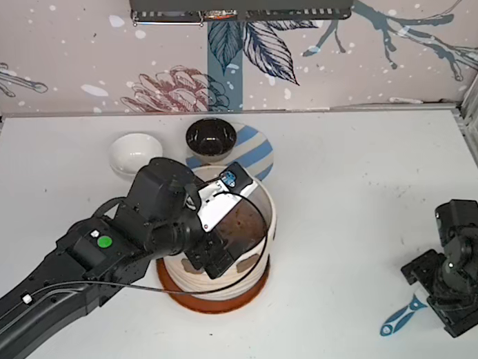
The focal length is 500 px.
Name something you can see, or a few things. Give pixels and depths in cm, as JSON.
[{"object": "small black bowl", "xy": [210, 137], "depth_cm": 113.7}]
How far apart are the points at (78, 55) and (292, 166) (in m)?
0.553
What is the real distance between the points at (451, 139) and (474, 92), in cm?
13.3
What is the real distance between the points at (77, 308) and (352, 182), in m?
0.760
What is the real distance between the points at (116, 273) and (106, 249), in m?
0.027
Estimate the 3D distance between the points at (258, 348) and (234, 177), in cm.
40.2
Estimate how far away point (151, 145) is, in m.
1.104
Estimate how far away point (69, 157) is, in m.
1.151
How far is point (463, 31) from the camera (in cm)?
113.8
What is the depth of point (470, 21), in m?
1.122
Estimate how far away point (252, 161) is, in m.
1.143
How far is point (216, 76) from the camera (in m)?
1.218
